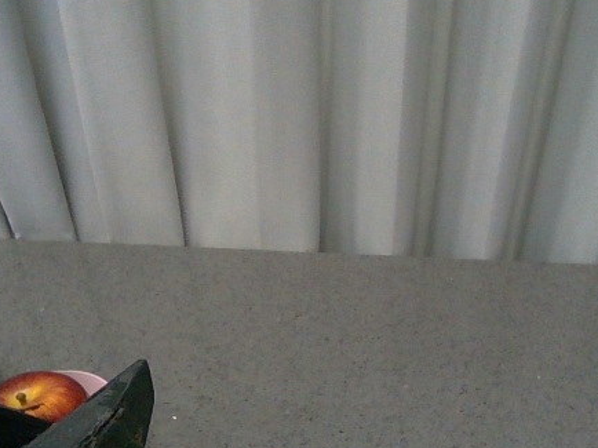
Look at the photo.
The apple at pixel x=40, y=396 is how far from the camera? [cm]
41.2 centimetres

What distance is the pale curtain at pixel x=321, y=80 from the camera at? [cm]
63.2 centimetres

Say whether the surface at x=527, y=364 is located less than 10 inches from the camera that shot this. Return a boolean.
false

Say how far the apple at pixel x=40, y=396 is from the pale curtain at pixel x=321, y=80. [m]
0.427 metres

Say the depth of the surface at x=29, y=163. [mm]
672 millimetres

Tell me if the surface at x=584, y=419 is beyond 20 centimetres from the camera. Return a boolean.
true

